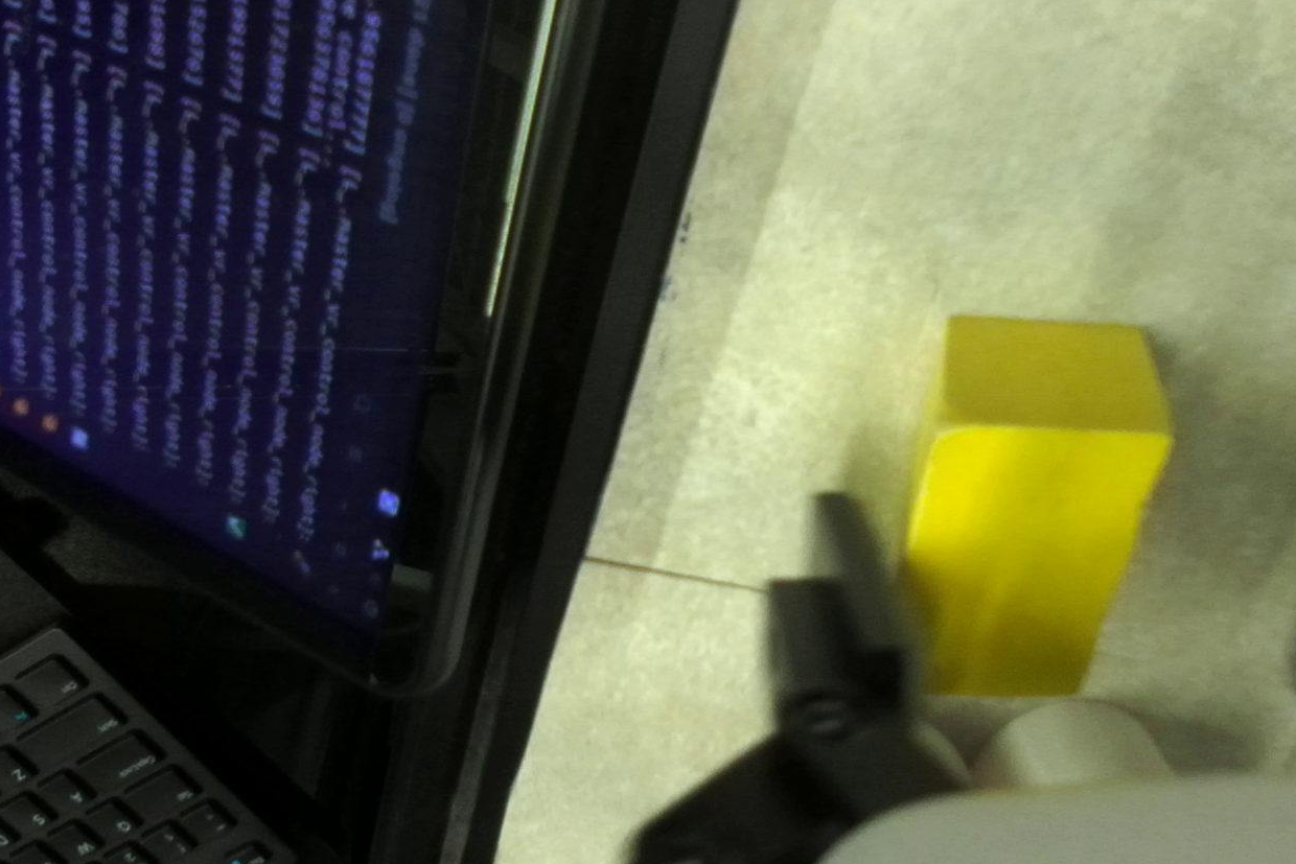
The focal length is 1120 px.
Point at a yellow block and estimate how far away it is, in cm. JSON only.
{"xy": [1048, 428], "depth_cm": 13.0}
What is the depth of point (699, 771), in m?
0.203
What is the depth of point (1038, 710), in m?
0.200
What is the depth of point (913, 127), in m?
0.147
